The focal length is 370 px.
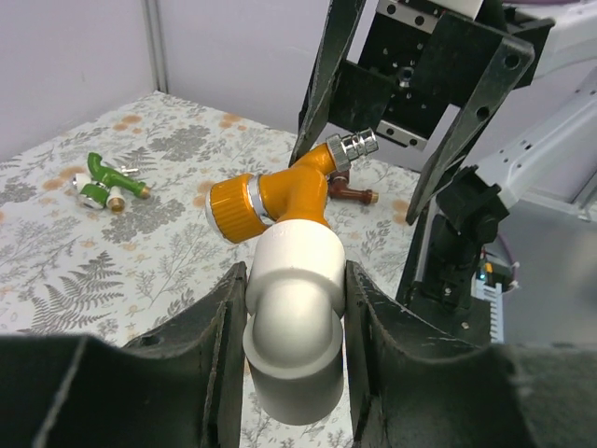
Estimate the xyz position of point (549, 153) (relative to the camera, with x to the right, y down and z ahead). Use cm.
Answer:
(30.7, -8.9, 45.2)

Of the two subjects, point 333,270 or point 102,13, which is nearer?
point 333,270

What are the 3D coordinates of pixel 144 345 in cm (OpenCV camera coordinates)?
(-3.1, 2.3, 7.0)

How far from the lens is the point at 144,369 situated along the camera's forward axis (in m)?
0.044

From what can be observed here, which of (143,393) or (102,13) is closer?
(143,393)

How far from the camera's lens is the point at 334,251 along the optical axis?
136 mm

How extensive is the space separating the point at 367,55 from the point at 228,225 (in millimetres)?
162

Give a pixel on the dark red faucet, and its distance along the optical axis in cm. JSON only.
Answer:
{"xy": [350, 192], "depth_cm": 65.8}

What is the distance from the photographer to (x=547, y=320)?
51.7cm

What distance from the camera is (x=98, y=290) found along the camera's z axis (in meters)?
0.467

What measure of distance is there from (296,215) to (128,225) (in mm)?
482

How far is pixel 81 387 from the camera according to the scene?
35mm

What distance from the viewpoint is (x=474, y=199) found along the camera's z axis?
47.8 cm

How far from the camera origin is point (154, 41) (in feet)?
2.868

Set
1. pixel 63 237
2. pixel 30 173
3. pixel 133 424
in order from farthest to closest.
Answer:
pixel 30 173, pixel 63 237, pixel 133 424

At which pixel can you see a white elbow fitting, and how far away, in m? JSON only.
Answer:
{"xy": [293, 345], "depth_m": 0.110}

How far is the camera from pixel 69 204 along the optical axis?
0.577m

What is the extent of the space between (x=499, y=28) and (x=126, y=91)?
0.848 metres

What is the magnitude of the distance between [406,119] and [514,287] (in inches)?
15.79
